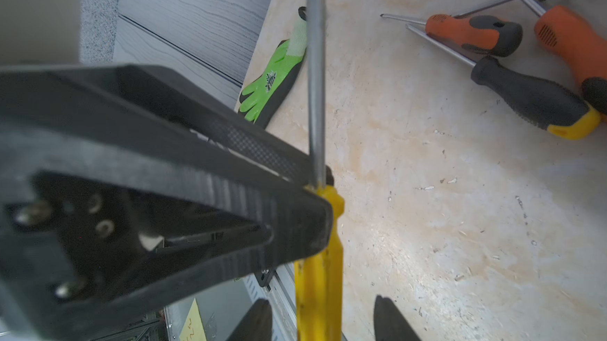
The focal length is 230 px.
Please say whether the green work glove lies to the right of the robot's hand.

No

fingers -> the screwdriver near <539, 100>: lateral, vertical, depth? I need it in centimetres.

15.0 right, 5.5 up, 10.4 forward

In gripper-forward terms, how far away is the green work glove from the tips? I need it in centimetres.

36.5

